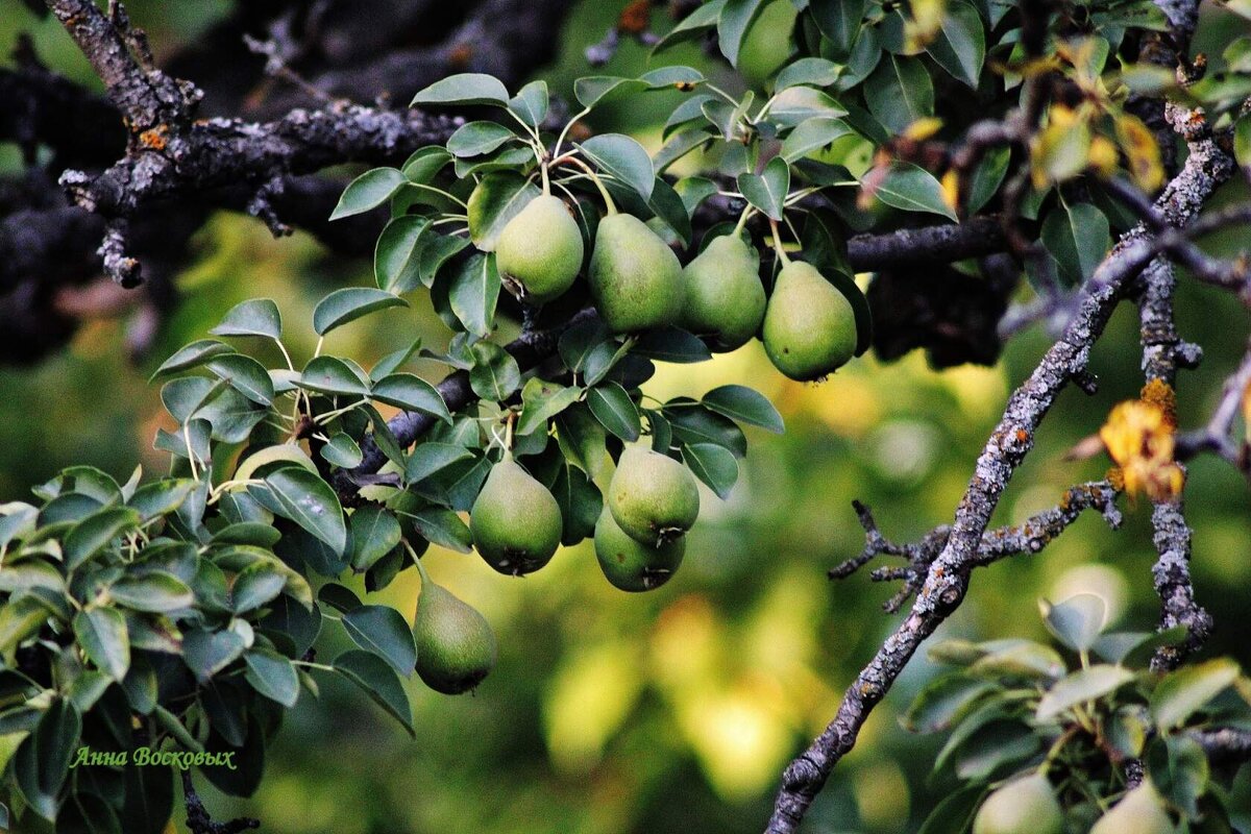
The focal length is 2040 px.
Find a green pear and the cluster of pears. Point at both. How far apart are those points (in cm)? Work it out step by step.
Green pear: at (808, 324), depth ≈ 112.9 cm
Cluster of pears: at (681, 292), depth ≈ 110.1 cm
Difference across the image ≈ 7.3 cm
Depth difference = 112.9 - 110.1 = 2.8 cm
Distance = sqrt(difference across the image^2 + depth difference^2) = sqrt(7.3^2 + 2.8^2) = 7.8 cm
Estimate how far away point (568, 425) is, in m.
1.116
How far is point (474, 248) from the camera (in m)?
1.148
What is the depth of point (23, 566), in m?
0.931
